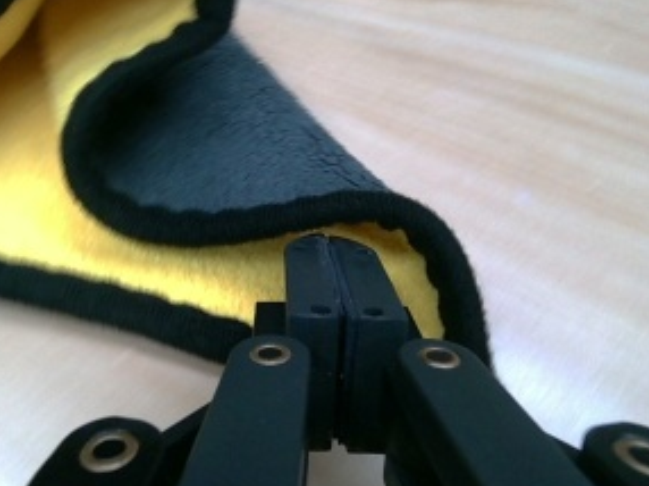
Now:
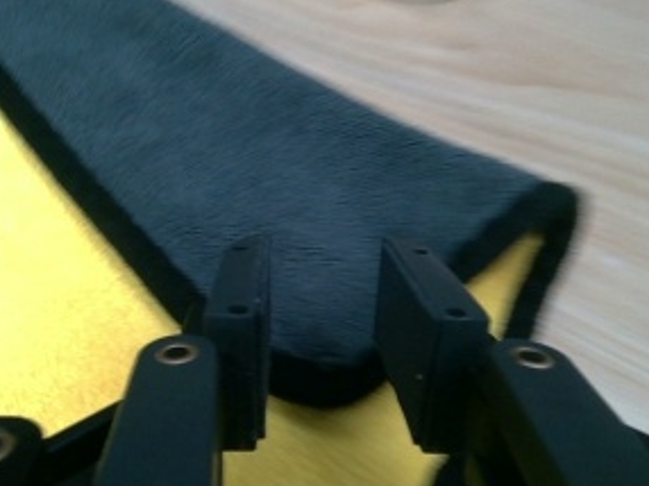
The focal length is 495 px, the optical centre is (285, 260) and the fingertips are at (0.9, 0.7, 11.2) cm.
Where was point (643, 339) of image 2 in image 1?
[556, 283]
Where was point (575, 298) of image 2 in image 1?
[481, 241]
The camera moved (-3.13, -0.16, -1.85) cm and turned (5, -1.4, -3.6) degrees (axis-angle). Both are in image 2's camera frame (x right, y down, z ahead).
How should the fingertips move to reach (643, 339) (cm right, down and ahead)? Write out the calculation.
In image 1: (556, 283)
Lens distortion: small
Corrected for the turn = (556, 283) rotated by (-5, 1.4, 3.6) degrees = (571, 345)
Parallax in x = 571 − 643 = -72 px
Pixels from centre = 571 − 285 = 286 px
Depth = (focal length × move right − pixels from centre × move ahead) / parallax = (495 × (-3.13) − 286 × (-1.85)) / (-72) = (-1549.35 − (-529.1)) / (-72) = -1020.25 / (-72) = 14.2 cm
Right of the camera = (x − centre x) × depth / focal length = (643 − 285) × 14.2 / 495 = 10.3 cm
Down from the camera = (y − centre y) × depth / focal length = (339 − 260) × 14.2 / 495 = 2.3 cm
From the fingertips = (right, down, depth) − fingertips = (10.3, 2.3, 14.2) − (0.9, 0.7, 11.2) = (9.4, 1.6, 3.0) cm
Would closing now pinch that exact spot? no
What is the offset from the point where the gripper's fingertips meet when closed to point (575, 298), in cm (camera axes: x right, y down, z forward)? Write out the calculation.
In image 1: (481, 241)
Lens distortion: small
Corrected for the turn = (481, 241) rotated by (-5, 1.4, 3.6) degrees = (495, 297)
Parallax in x = 495 − 575 = -80 px
Pixels from centre = 495 − 285 = 210 px
Depth = (focal length × move right − pixels from centre × move ahead) / parallax = (495 × (-3.13) − 210 × (-1.85)) / (-80) = (-1549.35 − (-388.5)) / (-80) = -1160.85 / (-80) = 14.5 cm
Right of the camera = (x − centre x) × depth / focal length = (575 − 285) × 14.5 / 495 = 8.5 cm
Down from the camera = (y − centre y) × depth / focal length = (298 − 260) × 14.5 / 495 = 1.1 cm
From the fingertips = (right, down, depth) − fingertips = (8.5, 1.1, 14.5) − (0.9, 0.7, 11.2) = (7.6, 0.4, 3.3) cm
Would closing now pinch that exact spot? no
